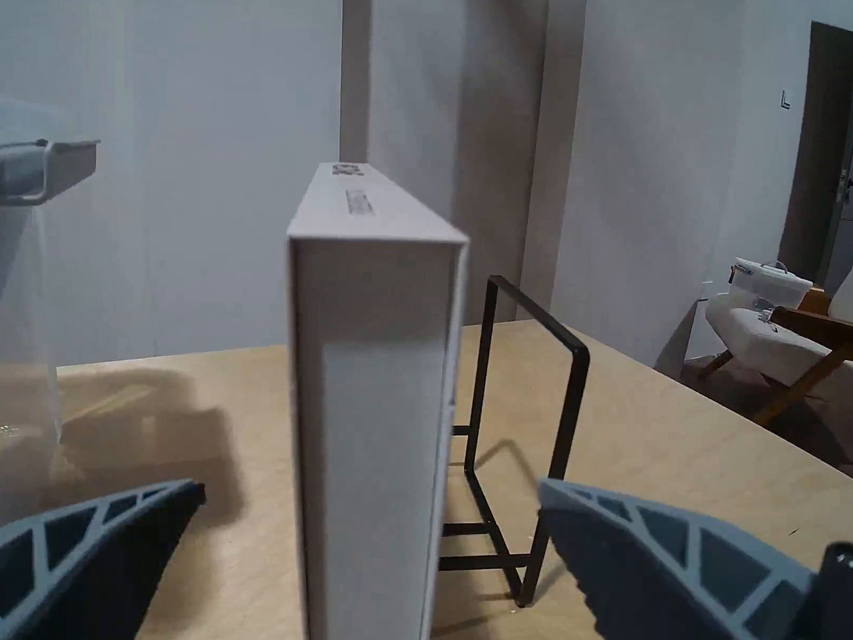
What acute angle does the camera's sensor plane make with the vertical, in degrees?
19 deg
